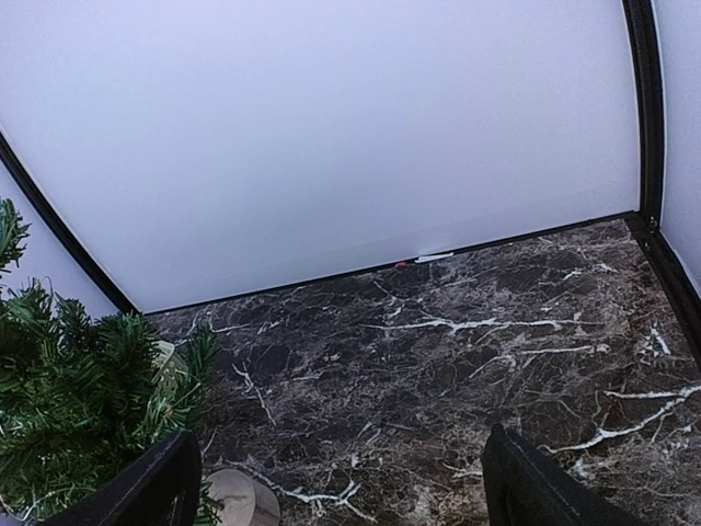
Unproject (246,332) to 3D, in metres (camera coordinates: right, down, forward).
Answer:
(-0.166, 0.121, 0.645)

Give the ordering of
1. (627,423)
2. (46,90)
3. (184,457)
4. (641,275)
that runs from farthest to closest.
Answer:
1. (46,90)
2. (641,275)
3. (627,423)
4. (184,457)

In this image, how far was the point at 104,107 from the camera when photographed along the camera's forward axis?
54.9cm

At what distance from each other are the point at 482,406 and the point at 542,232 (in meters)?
0.306

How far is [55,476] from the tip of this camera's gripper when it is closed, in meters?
0.203

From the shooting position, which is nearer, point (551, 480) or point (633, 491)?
point (551, 480)

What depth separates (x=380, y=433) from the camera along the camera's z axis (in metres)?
0.392

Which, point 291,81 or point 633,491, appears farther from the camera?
point 291,81

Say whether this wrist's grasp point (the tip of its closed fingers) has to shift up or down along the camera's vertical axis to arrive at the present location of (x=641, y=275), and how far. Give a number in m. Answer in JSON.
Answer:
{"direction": "up", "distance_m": 0.037}

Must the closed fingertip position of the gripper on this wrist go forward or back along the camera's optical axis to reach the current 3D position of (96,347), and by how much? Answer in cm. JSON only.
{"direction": "forward", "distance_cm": 12.7}

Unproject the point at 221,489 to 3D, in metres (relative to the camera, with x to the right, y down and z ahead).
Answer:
(-0.133, 0.251, 0.354)

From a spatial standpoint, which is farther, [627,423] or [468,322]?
[468,322]

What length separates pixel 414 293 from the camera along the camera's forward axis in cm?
54.4

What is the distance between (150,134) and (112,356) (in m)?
0.503

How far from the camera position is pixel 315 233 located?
0.648m

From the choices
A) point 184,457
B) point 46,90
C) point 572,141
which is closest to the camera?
point 184,457

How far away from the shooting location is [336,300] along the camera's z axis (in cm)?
61.0

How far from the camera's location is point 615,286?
383 mm

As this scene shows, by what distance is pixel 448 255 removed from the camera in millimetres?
592

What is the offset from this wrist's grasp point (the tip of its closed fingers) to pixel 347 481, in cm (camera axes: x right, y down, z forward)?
(0.7, 18.3, 26.6)

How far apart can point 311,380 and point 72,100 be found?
671 mm

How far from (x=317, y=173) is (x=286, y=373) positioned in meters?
0.304

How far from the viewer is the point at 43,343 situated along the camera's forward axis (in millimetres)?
168

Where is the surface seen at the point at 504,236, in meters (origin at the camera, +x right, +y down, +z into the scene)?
(0.265, -0.045, 0.569)

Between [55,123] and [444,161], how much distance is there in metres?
0.757

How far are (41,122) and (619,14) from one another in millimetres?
1035

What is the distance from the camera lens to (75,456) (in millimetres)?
175
